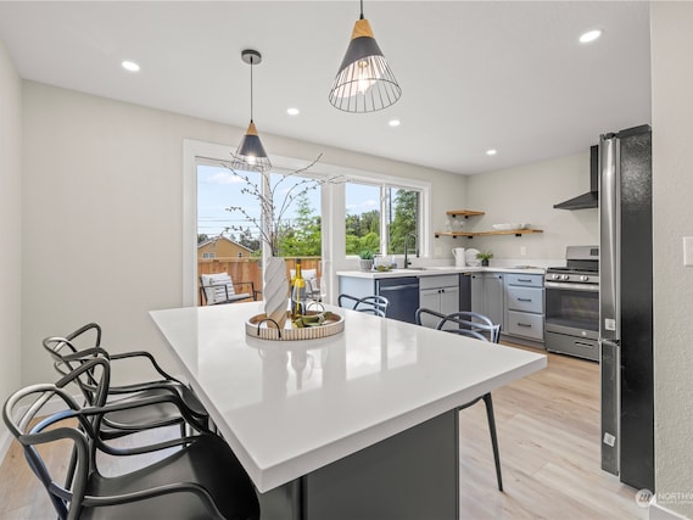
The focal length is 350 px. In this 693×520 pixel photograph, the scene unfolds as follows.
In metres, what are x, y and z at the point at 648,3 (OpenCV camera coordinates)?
(1.49, -1.27, 1.77)

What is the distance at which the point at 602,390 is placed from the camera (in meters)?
1.83

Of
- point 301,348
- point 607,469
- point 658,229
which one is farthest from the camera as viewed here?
point 607,469

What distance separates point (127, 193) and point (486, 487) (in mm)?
3126

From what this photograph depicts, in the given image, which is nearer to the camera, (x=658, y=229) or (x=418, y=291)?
(x=658, y=229)

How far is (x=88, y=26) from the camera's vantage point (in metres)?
1.85

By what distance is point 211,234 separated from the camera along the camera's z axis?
10.7ft

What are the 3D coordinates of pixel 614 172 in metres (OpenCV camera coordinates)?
(1.31, -0.43, 1.75)

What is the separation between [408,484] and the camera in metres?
0.90

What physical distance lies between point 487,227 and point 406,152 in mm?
1965

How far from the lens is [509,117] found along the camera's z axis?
10.6 feet

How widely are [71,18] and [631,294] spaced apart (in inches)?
125

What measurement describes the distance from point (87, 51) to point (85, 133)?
0.71m

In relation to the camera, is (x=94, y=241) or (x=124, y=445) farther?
(x=94, y=241)

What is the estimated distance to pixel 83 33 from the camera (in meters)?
1.91

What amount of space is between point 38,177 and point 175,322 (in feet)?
5.86

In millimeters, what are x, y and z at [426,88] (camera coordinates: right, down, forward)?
(596, -1285, 2628)

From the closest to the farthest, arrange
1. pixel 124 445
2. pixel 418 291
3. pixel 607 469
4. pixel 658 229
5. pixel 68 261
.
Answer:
1. pixel 658 229
2. pixel 607 469
3. pixel 124 445
4. pixel 68 261
5. pixel 418 291

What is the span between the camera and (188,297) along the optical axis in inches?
119

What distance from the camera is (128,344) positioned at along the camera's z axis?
274 cm

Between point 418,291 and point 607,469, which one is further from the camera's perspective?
point 418,291

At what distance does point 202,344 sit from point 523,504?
1607mm

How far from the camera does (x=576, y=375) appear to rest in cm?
327
